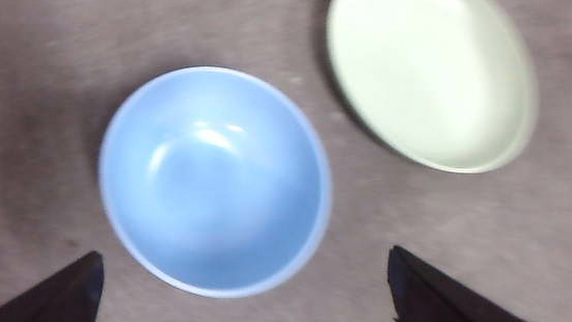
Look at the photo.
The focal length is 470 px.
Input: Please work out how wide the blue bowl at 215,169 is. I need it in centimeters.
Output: 13.8
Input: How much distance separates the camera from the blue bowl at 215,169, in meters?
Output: 0.323
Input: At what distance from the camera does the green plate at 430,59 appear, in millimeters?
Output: 424
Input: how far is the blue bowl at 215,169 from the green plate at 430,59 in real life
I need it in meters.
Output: 0.231
